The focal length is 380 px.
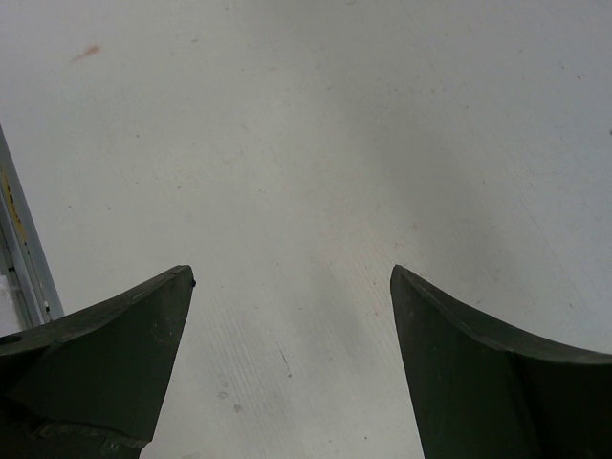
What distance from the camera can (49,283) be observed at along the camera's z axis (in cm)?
32.4

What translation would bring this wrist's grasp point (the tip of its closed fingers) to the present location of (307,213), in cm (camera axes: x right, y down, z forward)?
(0.7, -3.5, 16.6)

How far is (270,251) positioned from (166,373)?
189mm

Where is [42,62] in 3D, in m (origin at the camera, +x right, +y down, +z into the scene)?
(-0.259, -0.170, 0.364)

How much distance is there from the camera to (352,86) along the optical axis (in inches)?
13.07

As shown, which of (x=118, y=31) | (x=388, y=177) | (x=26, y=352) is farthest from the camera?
(x=118, y=31)

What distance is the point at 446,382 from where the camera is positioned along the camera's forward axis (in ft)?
0.31

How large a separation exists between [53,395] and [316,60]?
33.5 centimetres

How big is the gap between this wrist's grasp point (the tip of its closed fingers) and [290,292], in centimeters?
15.8

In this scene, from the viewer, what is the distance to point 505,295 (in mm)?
290

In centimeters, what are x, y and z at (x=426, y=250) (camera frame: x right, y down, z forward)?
(9.6, 1.2, 30.1)

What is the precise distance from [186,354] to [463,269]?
0.23m

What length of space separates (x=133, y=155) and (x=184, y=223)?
8.2cm

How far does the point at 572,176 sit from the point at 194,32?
1.180 ft

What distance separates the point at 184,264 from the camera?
31.2cm

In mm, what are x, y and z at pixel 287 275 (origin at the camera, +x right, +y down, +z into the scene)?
(-16, 33, 307)

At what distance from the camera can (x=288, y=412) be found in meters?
0.29

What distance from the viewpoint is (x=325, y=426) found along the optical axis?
0.28 meters

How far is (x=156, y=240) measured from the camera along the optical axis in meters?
0.32

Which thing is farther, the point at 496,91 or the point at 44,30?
the point at 44,30

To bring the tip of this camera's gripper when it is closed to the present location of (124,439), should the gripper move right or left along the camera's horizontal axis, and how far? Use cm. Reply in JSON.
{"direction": "left", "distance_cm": 4.1}

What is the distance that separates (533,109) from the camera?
1.031 feet

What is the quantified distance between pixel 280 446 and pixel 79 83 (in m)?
0.37

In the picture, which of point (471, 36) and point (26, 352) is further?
point (471, 36)

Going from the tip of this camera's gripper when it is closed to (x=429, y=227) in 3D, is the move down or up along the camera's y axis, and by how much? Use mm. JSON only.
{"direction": "up", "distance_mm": 23}

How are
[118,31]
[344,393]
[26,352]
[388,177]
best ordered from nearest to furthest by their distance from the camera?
[26,352] → [344,393] → [388,177] → [118,31]
